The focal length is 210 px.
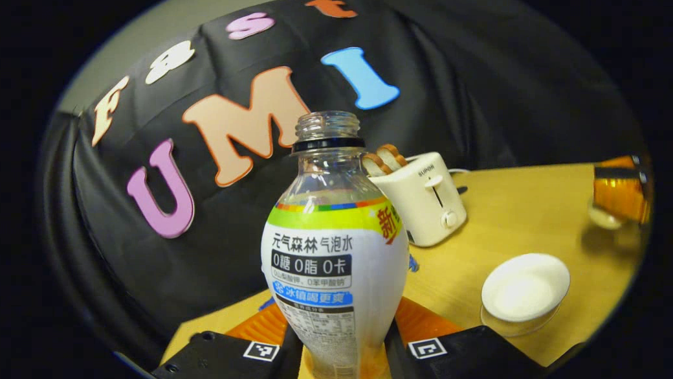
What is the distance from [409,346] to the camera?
2.14 inches

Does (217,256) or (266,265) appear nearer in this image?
(266,265)

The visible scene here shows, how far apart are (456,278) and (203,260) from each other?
25.34 inches

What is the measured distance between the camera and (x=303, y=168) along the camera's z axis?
0.079m

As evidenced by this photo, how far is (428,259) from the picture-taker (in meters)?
0.300

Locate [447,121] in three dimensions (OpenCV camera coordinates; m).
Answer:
(0.375, -0.270, 0.602)

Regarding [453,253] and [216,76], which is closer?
[453,253]

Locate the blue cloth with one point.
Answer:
[412,264]

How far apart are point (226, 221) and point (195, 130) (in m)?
0.323

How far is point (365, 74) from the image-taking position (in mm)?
572

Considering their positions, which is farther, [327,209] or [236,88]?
[236,88]

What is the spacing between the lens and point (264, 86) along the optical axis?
53.1cm

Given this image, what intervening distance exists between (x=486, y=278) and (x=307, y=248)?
25.8cm

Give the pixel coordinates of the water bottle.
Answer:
(335, 259)

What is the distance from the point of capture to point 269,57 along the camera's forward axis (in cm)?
53.9

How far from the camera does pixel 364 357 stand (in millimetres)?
71

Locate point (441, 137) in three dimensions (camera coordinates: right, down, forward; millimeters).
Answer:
(346, -203, 607)

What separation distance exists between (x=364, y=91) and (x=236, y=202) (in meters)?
0.532

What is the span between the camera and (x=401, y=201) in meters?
0.320
